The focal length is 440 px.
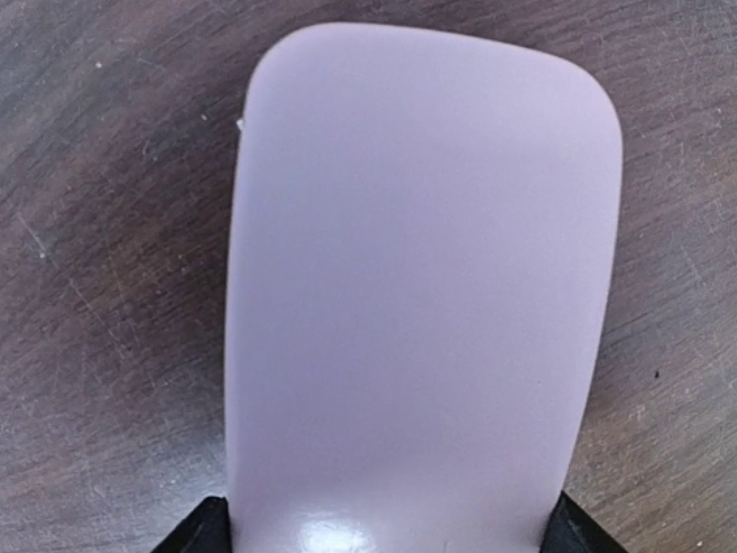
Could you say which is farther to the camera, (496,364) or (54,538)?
(54,538)

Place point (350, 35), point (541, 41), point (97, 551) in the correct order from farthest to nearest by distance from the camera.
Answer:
point (97, 551), point (541, 41), point (350, 35)

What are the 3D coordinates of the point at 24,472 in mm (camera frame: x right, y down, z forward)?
(-128, 72, 118)

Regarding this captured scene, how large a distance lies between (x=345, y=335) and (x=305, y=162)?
0.098 ft

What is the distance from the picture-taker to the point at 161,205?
10.2 cm

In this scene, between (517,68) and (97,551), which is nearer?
(517,68)

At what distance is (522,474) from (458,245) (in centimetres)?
4.5

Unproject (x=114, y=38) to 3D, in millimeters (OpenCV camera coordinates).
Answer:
(-70, -66, 96)

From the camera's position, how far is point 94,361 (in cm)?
10.9

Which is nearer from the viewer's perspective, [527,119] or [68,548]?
[527,119]

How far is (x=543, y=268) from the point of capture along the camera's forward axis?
72 mm

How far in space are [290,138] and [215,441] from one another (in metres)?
0.084

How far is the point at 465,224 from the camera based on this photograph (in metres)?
0.072

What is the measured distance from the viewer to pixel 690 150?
95 mm

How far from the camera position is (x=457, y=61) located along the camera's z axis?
0.070 meters

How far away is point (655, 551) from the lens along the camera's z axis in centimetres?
11.4

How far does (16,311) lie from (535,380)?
0.145 meters

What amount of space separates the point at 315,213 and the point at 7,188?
0.354 feet

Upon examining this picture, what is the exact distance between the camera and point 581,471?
0.359 feet

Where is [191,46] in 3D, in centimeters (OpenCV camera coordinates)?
(-4.5, -5.9, 9.6)

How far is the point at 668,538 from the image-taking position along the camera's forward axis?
113mm

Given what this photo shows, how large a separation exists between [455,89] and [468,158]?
0.013 m

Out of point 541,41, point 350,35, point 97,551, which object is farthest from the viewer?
point 97,551
